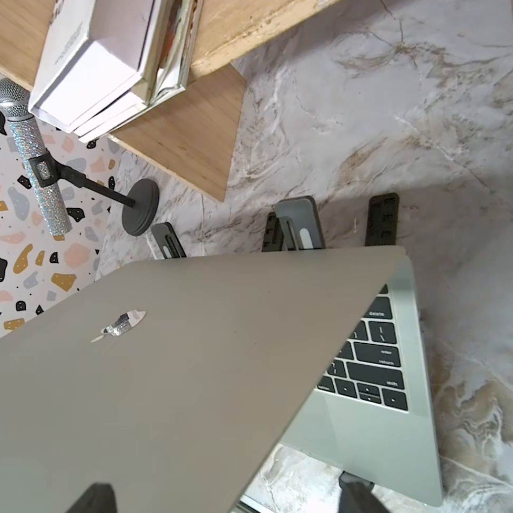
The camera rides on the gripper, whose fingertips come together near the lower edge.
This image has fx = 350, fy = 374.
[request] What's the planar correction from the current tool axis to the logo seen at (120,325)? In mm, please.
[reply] Go 79mm left and 39mm down.
